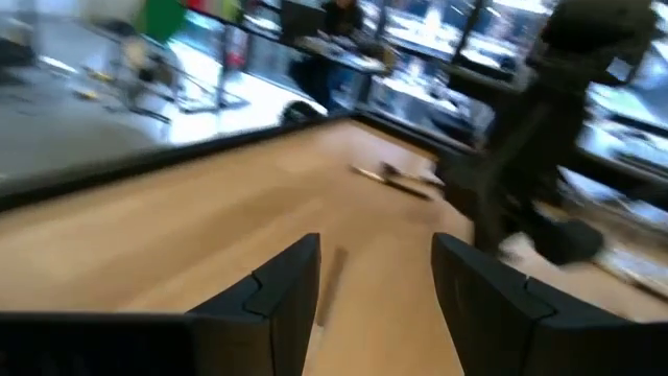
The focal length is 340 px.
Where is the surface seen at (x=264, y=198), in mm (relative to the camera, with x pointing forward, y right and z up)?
(410, -88, -9)

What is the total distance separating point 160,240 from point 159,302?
0.07m

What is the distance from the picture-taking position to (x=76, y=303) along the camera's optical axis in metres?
0.23

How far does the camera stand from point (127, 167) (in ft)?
1.21

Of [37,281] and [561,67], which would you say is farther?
[561,67]

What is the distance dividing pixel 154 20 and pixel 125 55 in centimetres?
112.9

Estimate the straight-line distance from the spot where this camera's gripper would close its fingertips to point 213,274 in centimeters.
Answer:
21.7

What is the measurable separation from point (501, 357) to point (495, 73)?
1.12m

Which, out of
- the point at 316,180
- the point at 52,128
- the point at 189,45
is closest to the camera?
the point at 316,180

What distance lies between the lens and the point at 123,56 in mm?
2576

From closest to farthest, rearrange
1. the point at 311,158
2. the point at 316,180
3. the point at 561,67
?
the point at 561,67, the point at 316,180, the point at 311,158

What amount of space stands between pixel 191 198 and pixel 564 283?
46.2 cm

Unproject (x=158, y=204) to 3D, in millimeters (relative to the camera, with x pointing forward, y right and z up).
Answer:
(346, -184, -13)

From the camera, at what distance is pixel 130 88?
2.63 m

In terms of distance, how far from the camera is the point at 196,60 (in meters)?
3.54

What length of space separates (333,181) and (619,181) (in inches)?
30.64

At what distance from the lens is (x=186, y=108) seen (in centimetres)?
309.2

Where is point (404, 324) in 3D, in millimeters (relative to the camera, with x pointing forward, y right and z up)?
(295, 59, -116)

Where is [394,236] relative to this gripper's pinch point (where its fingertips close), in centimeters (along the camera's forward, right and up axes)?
(30.5, 6.0, -3.6)

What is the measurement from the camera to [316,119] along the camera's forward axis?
27.29 inches

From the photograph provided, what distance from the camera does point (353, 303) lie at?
0.30 m

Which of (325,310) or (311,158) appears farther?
(311,158)

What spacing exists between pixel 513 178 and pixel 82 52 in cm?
437.5

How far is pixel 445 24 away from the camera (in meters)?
3.10

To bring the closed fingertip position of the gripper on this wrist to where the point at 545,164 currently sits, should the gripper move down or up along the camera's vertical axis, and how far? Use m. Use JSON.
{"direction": "up", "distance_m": 0.041}

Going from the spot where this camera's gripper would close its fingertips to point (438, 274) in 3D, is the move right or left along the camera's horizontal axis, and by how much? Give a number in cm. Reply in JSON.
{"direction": "right", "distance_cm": 1.8}

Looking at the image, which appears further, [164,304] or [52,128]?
[52,128]
